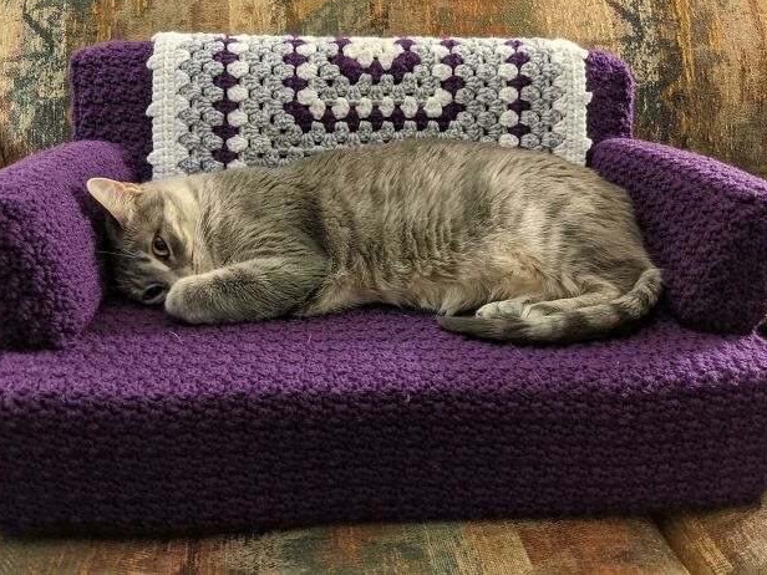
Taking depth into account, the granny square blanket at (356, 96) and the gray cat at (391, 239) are 13.8 cm apart.
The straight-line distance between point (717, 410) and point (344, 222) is 32.4 cm.
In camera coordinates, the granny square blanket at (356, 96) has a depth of 79.9 cm.
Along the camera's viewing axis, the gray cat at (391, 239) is 75.0 cm out.
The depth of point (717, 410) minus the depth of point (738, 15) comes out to -27.0 cm.
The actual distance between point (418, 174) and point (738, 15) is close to 37.0 cm.
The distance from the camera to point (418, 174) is 75.8 cm.
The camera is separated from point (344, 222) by 76.2 cm.
